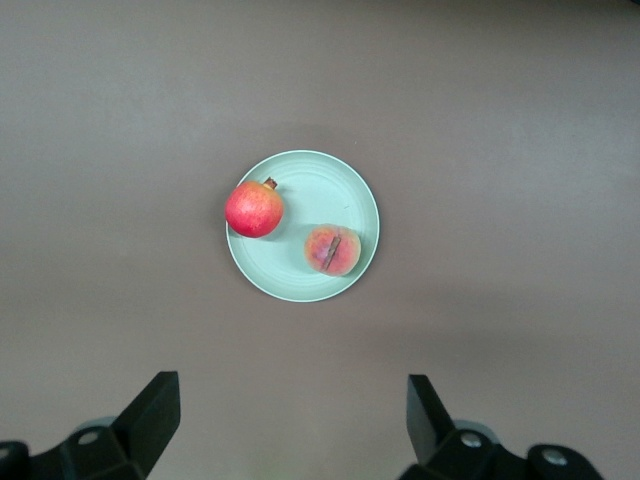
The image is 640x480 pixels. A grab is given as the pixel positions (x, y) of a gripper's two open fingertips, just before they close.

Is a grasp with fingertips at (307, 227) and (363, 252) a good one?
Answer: Yes

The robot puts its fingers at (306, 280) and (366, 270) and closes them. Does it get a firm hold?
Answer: No

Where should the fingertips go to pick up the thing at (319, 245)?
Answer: [[301, 253], [362, 243]]

